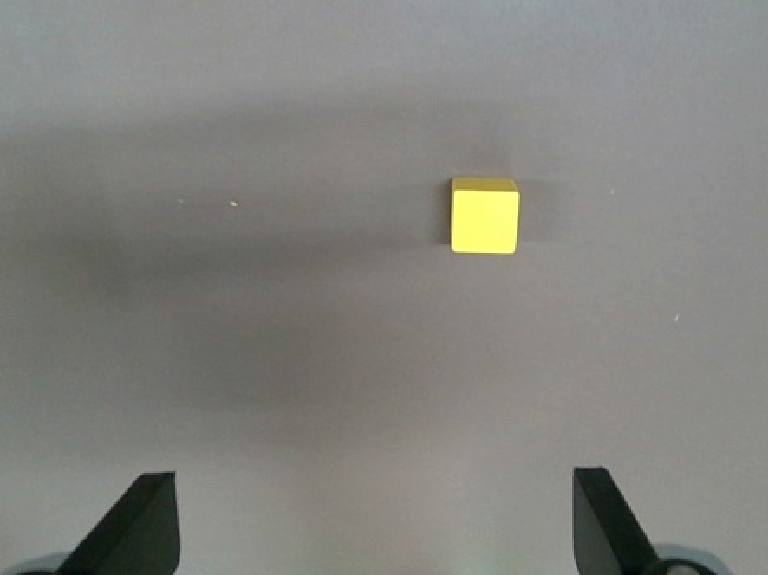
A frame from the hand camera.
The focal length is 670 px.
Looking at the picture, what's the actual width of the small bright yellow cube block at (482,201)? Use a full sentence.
In reality, the small bright yellow cube block at (482,201) is 48 millimetres wide.
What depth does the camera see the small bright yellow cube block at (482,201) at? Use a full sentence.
From where the picture was taken, the small bright yellow cube block at (482,201) is about 505 millimetres away.
